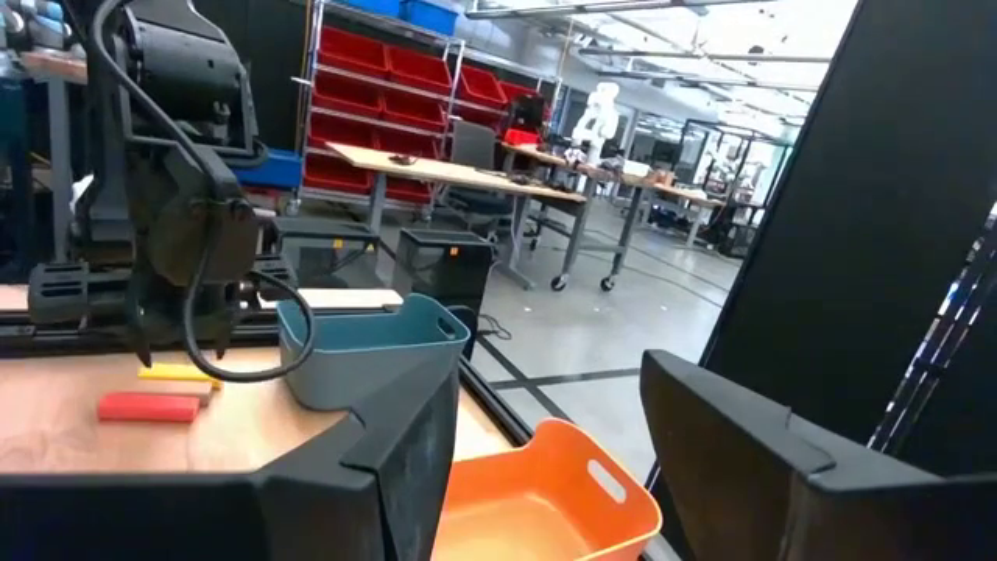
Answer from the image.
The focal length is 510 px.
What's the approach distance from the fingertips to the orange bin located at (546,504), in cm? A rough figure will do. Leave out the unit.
26
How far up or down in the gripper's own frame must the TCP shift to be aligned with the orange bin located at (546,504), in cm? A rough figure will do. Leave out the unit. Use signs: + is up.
-30
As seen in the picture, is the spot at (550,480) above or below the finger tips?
below
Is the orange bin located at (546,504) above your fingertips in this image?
no
